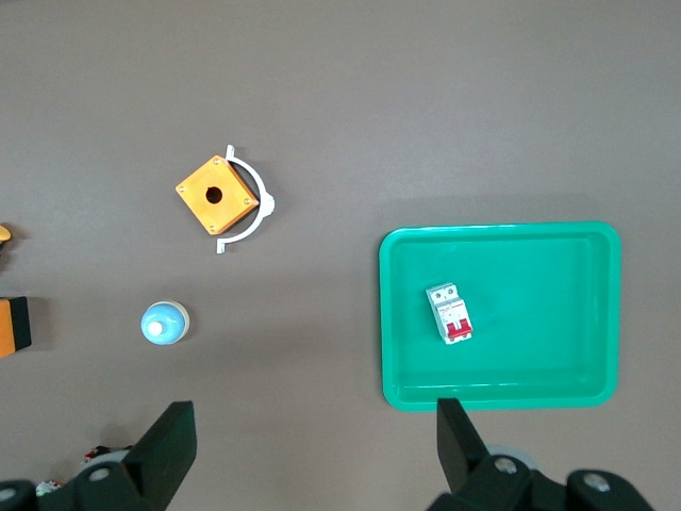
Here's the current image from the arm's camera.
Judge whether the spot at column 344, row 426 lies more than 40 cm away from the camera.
Yes.

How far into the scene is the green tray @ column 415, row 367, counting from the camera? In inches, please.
Roughly 23.9 in.

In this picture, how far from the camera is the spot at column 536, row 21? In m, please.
Roughly 0.556 m.

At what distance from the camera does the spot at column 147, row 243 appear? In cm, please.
Roughly 59.7 cm.

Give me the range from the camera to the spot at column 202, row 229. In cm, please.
Roughly 59.4 cm.

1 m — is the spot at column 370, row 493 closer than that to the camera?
Yes.

